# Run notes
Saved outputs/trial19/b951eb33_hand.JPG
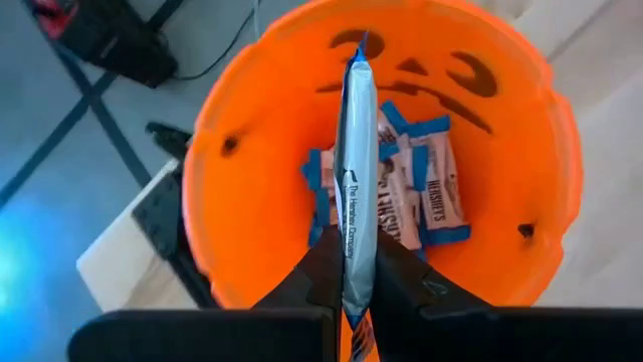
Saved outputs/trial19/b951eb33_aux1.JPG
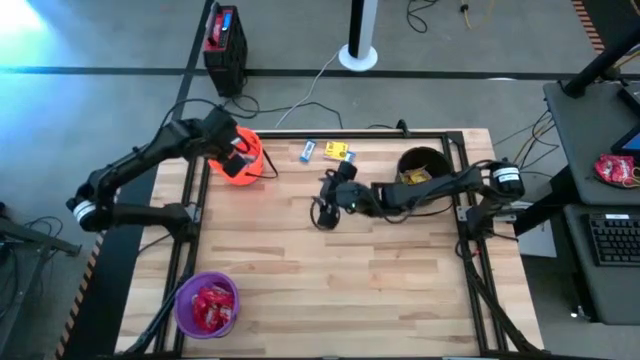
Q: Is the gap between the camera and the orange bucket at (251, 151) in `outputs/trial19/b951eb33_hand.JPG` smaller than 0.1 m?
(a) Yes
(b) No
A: b
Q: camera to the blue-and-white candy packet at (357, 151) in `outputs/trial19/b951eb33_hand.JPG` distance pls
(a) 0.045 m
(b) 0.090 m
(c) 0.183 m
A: b
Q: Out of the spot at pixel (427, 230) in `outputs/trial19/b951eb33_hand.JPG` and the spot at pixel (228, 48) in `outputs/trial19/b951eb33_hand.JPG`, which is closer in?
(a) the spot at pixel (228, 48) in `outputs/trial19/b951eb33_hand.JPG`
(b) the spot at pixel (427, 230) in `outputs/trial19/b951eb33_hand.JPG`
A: b
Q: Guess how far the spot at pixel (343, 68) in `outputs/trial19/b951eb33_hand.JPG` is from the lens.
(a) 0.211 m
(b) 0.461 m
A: a
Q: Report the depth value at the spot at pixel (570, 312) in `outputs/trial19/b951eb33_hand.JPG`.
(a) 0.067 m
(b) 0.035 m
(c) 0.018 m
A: b
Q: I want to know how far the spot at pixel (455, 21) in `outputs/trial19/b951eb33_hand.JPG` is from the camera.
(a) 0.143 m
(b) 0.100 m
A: a
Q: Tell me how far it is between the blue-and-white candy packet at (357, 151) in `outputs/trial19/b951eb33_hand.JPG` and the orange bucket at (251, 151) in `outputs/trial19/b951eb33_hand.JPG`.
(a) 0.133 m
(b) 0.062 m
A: a
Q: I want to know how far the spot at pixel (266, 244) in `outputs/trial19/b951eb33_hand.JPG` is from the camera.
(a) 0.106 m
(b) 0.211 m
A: b
